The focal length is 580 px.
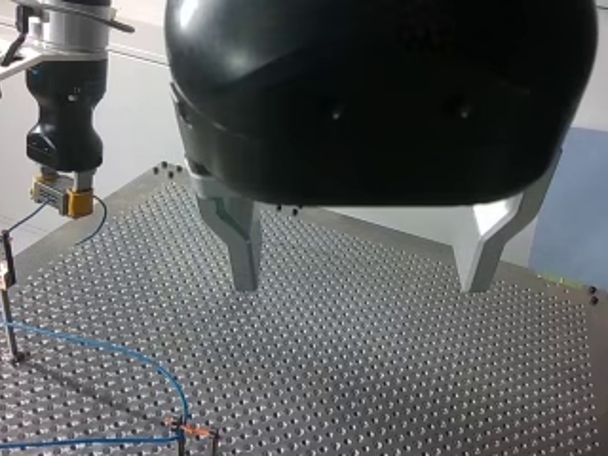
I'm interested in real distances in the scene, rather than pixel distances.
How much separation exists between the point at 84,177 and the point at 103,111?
1.116 metres

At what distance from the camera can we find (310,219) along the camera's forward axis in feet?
3.233

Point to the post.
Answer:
(4,318)

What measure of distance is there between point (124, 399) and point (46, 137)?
283 millimetres

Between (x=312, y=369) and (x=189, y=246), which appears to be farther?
(x=189, y=246)

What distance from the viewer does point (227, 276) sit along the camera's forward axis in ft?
2.675

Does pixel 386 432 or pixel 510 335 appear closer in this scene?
pixel 386 432

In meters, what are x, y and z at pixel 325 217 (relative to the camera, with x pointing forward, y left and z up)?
(0.997, -0.038, 0.018)

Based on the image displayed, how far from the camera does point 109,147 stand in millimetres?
1710

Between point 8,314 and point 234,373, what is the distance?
245mm

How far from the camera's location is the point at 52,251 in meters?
0.809

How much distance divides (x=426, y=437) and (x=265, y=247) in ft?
1.269

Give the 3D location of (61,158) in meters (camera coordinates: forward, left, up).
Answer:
(0.607, 0.251, 0.072)

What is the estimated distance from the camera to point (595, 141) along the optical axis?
124.2 centimetres

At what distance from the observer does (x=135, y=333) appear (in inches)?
27.35

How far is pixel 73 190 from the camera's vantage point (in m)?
0.621

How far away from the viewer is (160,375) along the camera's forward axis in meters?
0.644

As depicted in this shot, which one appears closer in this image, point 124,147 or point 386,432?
point 386,432
